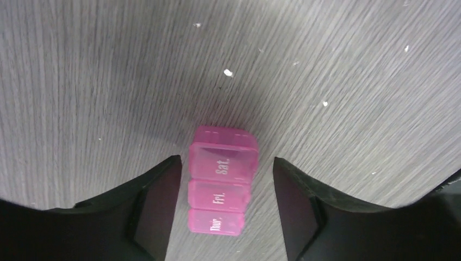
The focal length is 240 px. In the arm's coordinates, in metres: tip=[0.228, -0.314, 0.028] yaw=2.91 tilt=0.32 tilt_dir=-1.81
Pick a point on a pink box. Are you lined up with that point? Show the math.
Pink box: at (213, 196)
Going straight down, the gripper lands at: (225, 160)
Error right in the image ≈ -0.008 m
Error up in the image ≈ -0.021 m
Image right, in the arm's axes = (cos(yaw), sin(yaw)) = (cos(2.91), sin(2.91)) = (-0.973, 0.230)
Image up, in the arm's axes = (-sin(yaw), cos(yaw)) = (-0.230, -0.973)
Move = error right × image right + error up × image up = -0.008 × (-0.973, 0.230) + (-0.021) × (-0.230, -0.973) = (0.013, 0.019) m
Goal = tip + move = (0.228, -0.314) + (0.013, 0.019) = (0.241, -0.295) m
Length of the move = √(0.013² + 0.019²) = 0.023 m
Lined up (within 0.02 m)? 0.023 ≥ 0.02, so no
